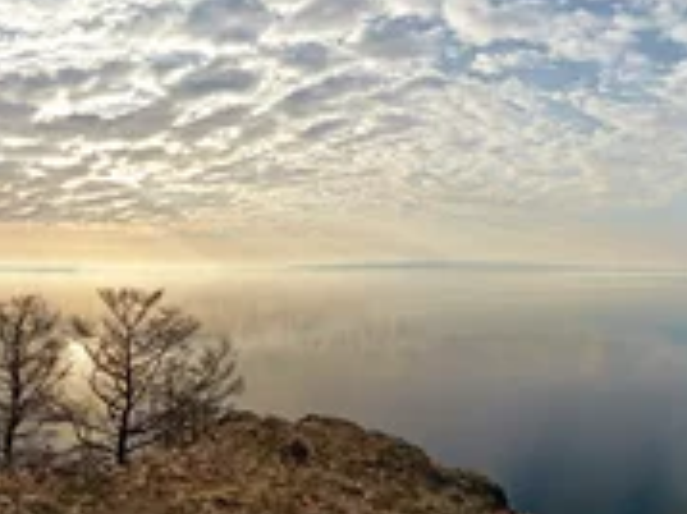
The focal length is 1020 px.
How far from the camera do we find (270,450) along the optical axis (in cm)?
2919

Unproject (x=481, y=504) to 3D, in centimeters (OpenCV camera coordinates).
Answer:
(402, 746, 3113)

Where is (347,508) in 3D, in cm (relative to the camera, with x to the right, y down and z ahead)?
(0, 559, 2271)

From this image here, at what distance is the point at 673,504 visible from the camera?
246ft

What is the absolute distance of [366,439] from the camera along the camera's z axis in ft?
112

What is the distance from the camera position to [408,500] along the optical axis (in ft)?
87.7

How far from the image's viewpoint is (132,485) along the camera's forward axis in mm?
21067

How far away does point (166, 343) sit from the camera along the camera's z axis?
32.5 m

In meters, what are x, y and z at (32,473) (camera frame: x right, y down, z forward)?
(-7.27, 5.04, 23.06)

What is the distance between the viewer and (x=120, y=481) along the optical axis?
2152 cm

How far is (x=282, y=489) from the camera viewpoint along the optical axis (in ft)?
74.3

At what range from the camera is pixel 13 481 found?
21197 millimetres
